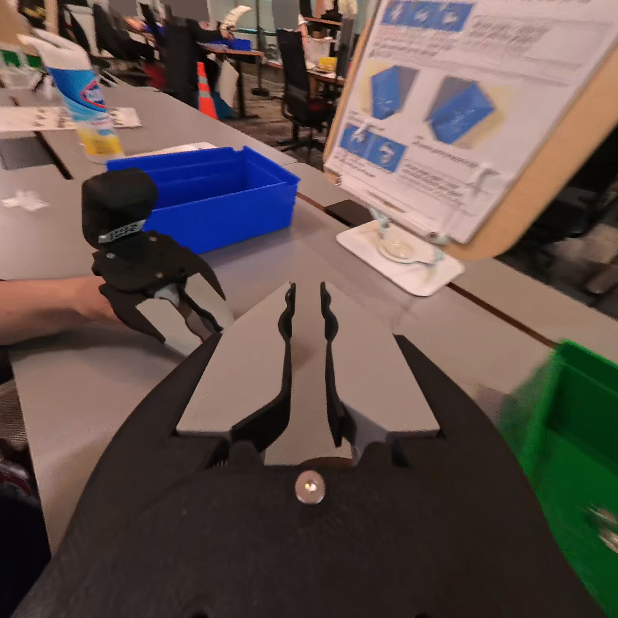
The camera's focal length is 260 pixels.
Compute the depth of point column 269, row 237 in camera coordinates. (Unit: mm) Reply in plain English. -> Point column 269, row 237 sits 534 mm from the camera.
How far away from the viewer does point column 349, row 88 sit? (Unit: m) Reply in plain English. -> Measured from the camera, point column 349, row 88 is 0.414 m away.
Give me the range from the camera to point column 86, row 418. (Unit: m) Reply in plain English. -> The depth of point column 86, row 418 is 0.269 m.
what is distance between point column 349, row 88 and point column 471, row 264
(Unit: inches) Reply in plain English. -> Measured point to point, point column 349, row 88 and point column 471, row 264 are 15.6 in apart.
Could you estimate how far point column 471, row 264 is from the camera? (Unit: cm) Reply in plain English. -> The range from the camera to point column 471, row 264 is 53.7 cm.
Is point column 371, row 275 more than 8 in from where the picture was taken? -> yes
